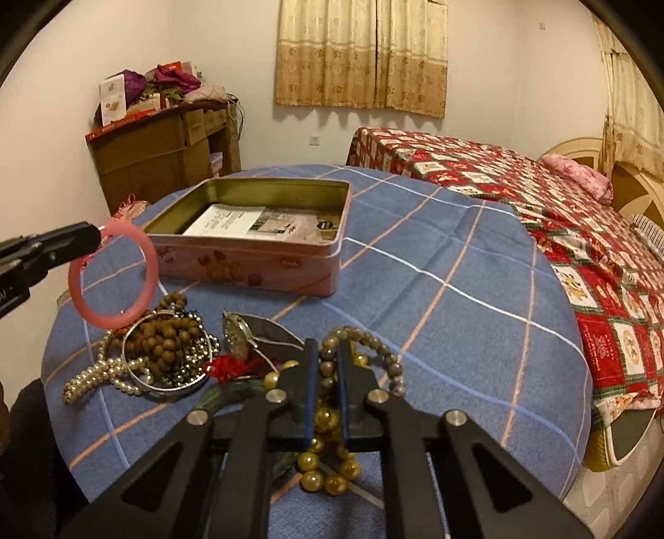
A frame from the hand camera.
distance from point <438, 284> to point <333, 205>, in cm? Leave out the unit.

16.6

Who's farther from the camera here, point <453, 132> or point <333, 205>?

point <453, 132>

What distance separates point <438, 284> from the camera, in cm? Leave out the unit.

22.0

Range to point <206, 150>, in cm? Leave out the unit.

118.3

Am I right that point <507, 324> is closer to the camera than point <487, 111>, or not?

yes

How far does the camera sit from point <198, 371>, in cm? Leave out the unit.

13.9

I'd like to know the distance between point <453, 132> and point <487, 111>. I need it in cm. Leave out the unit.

50.6

